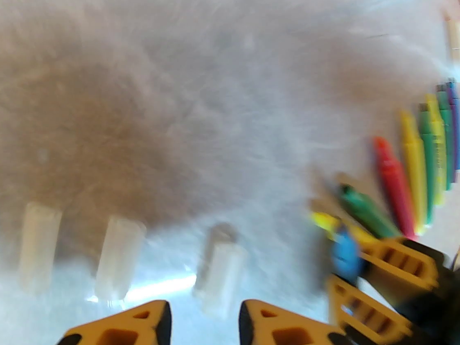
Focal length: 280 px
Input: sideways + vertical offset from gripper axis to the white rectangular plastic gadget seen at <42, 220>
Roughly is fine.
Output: left 2 inches, up 1 inch
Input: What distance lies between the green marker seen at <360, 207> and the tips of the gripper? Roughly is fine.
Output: 5 inches
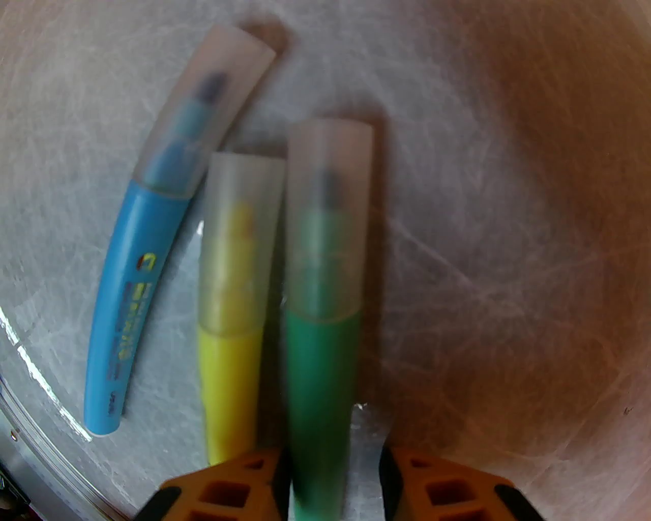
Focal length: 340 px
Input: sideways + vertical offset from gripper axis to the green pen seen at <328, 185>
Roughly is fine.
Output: left 0 inches, up 3 inches
